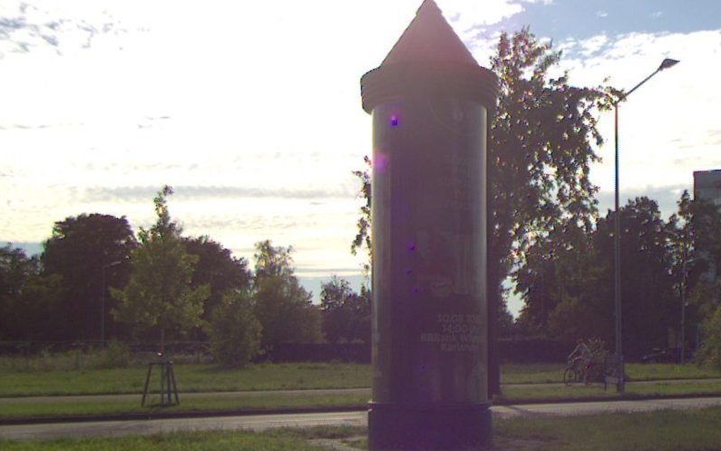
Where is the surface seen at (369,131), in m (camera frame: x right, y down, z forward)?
(0.13, -1.07, 10.86)

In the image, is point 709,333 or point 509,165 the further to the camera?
point 709,333

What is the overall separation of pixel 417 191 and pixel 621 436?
357 centimetres

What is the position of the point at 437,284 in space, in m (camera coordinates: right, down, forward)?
(0.90, 0.66, 10.29)

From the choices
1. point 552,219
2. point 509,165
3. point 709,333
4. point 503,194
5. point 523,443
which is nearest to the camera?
point 523,443

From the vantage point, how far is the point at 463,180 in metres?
10.6

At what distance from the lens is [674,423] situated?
11.4 metres

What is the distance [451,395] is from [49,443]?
4538 mm

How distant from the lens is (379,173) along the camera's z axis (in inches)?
422

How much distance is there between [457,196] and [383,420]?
266 cm

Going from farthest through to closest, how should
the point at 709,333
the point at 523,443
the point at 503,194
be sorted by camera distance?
the point at 709,333 > the point at 503,194 > the point at 523,443

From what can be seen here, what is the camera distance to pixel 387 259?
34.1ft

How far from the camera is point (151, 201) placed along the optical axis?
74.6 ft

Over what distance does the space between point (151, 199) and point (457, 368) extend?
14.2 meters

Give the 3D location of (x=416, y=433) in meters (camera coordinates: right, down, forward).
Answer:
(0.64, 2.28, 10.04)

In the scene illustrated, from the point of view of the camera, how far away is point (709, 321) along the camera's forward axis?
43.2 meters

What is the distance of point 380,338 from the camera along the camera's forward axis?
416 inches

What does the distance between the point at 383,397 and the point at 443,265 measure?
165cm

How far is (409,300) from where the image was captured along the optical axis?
33.8ft

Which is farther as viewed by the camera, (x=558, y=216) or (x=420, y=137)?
(x=558, y=216)

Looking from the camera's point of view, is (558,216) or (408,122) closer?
(408,122)

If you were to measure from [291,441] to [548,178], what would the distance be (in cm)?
1841

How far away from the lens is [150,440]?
969cm
